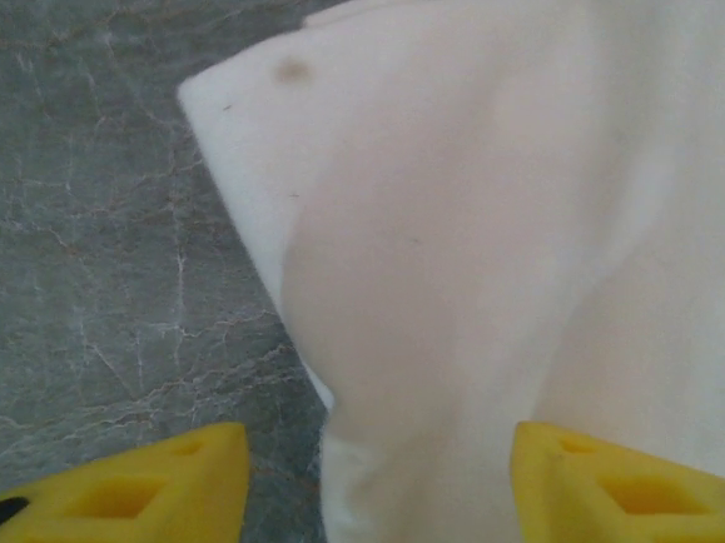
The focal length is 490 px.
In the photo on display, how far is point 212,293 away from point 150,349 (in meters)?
0.024

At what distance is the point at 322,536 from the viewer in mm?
146

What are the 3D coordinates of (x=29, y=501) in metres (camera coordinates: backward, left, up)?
(-0.066, 0.044, -0.030)

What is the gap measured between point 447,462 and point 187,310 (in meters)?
0.087

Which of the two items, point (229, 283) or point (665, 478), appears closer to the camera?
point (665, 478)

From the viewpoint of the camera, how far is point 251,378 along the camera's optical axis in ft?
0.492

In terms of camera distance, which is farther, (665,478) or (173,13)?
(173,13)

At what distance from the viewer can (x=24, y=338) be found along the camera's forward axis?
0.143 m

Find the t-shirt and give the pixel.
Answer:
(475, 215)

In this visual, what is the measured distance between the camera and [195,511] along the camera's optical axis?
71 millimetres

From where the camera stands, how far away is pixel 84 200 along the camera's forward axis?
0.494 feet

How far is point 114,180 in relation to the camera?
15.3 centimetres

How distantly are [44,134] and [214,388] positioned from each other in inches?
3.70

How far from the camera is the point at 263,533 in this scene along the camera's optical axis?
0.145 meters

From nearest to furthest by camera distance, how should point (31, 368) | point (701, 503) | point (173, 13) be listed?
1. point (701, 503)
2. point (31, 368)
3. point (173, 13)

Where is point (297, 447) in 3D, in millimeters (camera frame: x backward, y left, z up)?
(-149, 20, -53)

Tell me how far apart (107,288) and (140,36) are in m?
0.083

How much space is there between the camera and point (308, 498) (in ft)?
0.485
